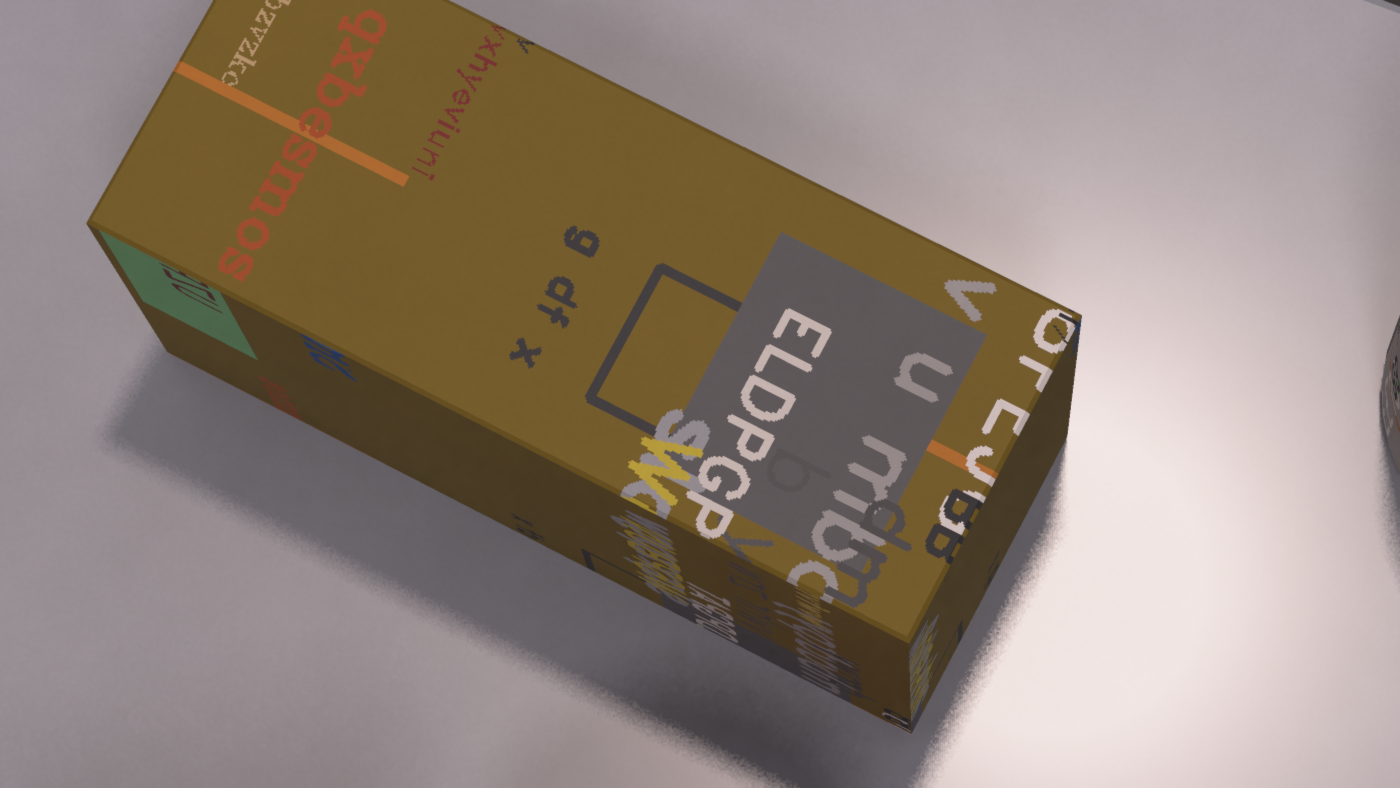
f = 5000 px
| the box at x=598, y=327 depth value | 84 cm |
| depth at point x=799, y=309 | 84 cm |
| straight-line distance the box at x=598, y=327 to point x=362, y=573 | 11 cm |
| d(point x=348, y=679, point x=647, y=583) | 6 cm |
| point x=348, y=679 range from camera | 92 cm |
